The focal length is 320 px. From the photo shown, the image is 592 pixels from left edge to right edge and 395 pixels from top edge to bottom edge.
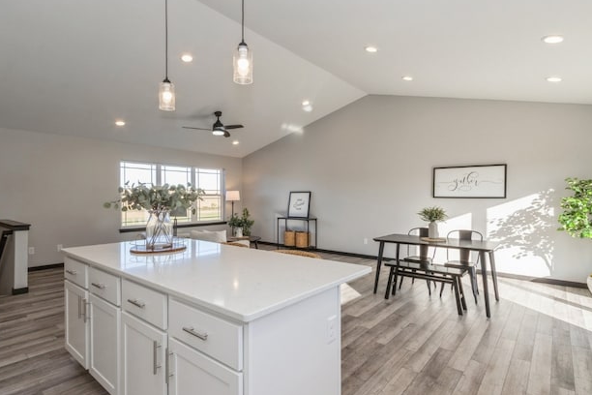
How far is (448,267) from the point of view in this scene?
3.97m

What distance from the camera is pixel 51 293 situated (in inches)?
167

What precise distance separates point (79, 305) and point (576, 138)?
5.98 m

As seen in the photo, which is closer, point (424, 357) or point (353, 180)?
point (424, 357)

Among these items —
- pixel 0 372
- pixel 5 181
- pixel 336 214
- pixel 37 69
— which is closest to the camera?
pixel 0 372

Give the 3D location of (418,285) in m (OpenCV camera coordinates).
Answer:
(1.79, 1.28, 4.70)

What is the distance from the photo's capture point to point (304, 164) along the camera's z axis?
24.7 feet

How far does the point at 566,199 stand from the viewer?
160 inches

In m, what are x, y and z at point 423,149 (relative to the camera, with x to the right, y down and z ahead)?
(2.29, -0.86, 5.76)

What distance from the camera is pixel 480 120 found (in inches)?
203

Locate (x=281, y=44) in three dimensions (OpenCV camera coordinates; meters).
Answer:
(-0.19, -1.95, 4.09)

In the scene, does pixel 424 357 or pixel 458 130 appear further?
pixel 458 130

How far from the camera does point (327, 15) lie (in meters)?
2.98

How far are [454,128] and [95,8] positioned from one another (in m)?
5.18

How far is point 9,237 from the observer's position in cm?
426

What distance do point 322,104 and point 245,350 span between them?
5.83 m

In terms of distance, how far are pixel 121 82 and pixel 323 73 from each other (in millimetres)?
2945

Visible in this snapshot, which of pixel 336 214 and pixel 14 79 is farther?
pixel 336 214

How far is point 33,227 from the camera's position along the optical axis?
17.9 ft

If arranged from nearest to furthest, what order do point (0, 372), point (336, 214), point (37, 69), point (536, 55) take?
1. point (0, 372)
2. point (536, 55)
3. point (37, 69)
4. point (336, 214)

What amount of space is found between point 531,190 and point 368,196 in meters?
2.68

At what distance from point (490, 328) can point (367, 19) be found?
312 cm

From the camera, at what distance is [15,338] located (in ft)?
9.70
